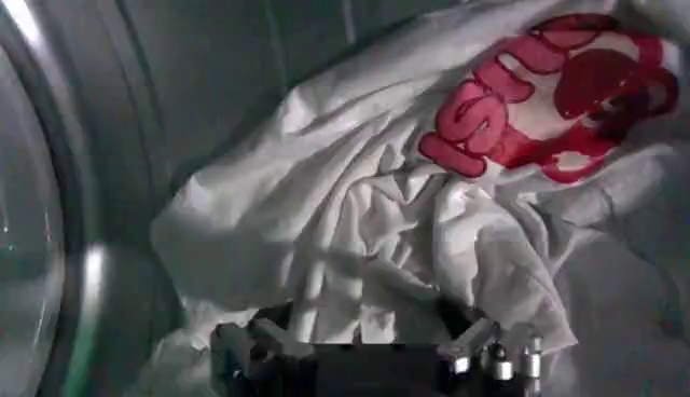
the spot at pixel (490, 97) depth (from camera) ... 16.1 cm
